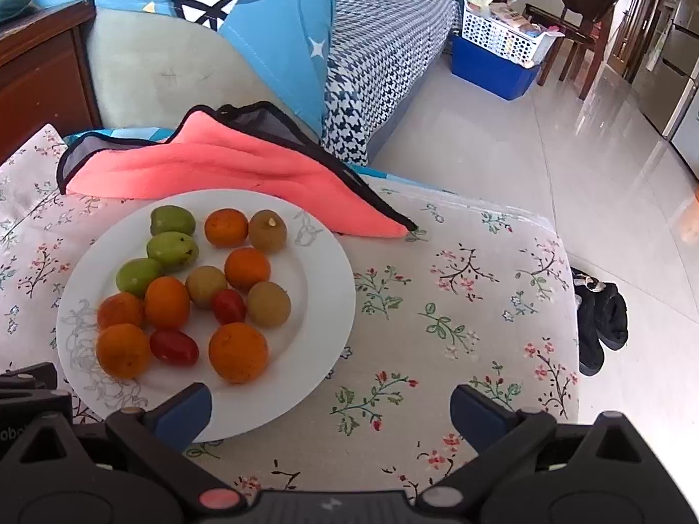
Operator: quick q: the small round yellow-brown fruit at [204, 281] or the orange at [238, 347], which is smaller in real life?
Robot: the small round yellow-brown fruit
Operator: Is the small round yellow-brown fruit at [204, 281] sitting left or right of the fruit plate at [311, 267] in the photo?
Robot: left
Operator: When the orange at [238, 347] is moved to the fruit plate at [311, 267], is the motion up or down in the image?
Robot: up
